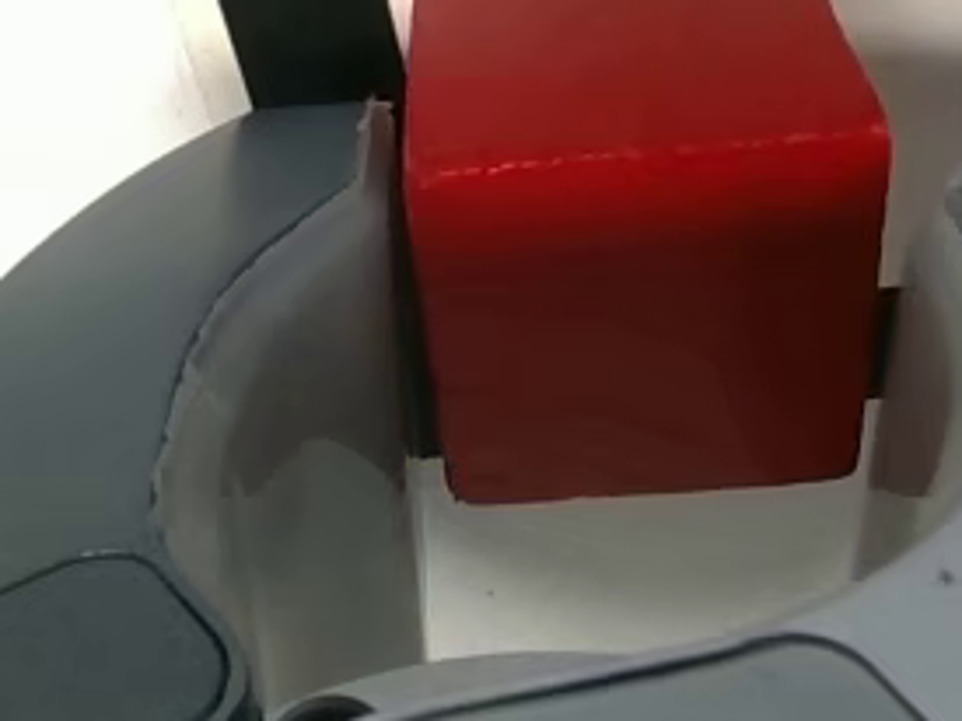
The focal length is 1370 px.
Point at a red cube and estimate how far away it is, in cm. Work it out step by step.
Pixel: (645, 124)
Endpoints: (412, 231), (883, 200)
Apparent size = √((883 − 412)² + (231 − 200)²) = 472 px
Physical size ≈ 3.8 cm
Depth = focal length × physical size ÷ apparent size = 1370 × 3.8 ÷ 472 = 11.0 cm
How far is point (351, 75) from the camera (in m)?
0.153
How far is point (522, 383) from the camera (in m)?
0.120
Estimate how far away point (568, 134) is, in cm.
11.2
